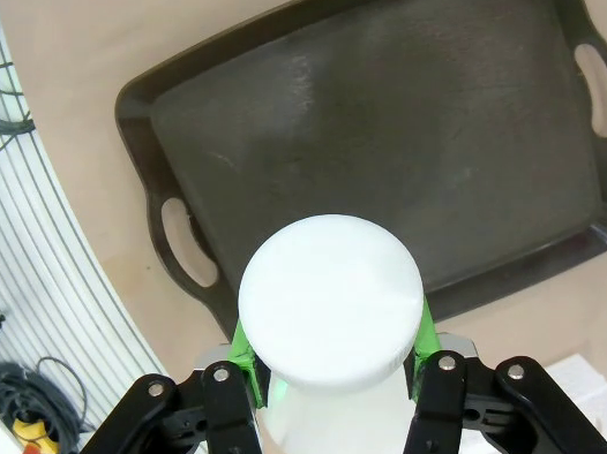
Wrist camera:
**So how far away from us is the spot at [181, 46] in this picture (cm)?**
The distance between the lens and the spot at [181, 46] is 31.2 centimetres.

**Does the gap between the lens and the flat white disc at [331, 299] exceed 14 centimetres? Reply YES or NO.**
NO

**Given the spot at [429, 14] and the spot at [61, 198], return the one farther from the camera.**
Checking the spot at [429, 14] against the spot at [61, 198], the farther from the camera turns out to be the spot at [61, 198].

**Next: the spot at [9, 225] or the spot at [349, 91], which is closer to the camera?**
In the depth comparison of the spot at [9, 225] and the spot at [349, 91], the closer one is the spot at [349, 91].

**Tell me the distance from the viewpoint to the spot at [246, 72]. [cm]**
Relative to the camera, the spot at [246, 72] sits at a depth of 31.3 centimetres.

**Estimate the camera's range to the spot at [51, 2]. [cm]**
The camera sees the spot at [51, 2] at a depth of 30.1 centimetres.

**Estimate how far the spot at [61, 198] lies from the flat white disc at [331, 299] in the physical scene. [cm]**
The distance separating the flat white disc at [331, 299] and the spot at [61, 198] is roughly 54.1 centimetres.

